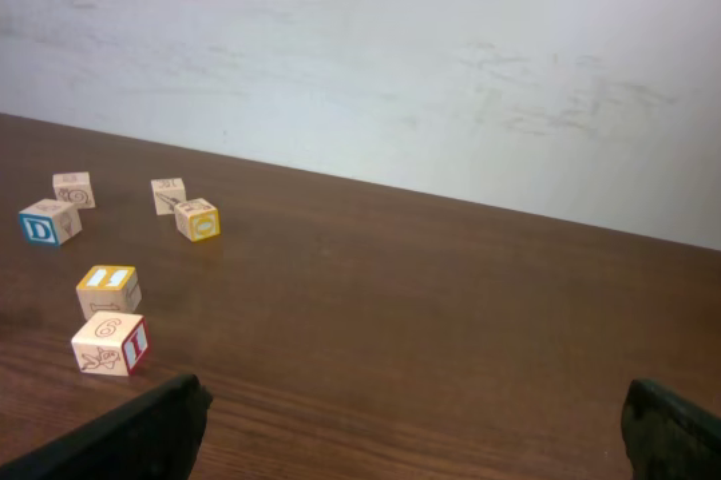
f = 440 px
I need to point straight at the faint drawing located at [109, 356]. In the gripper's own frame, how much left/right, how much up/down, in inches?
It's 7.7in left and 4.4in down in the gripper's frame.
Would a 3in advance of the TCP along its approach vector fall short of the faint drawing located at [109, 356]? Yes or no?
Yes.
